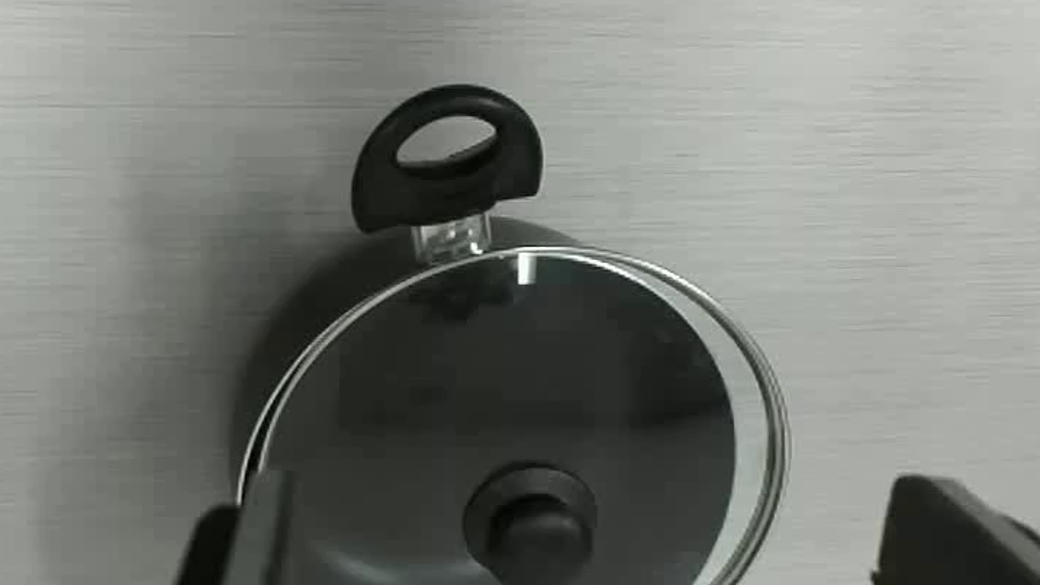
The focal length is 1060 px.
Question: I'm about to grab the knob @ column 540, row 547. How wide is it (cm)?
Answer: 5.7 cm.

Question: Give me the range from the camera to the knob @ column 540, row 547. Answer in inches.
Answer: 18.3 in.

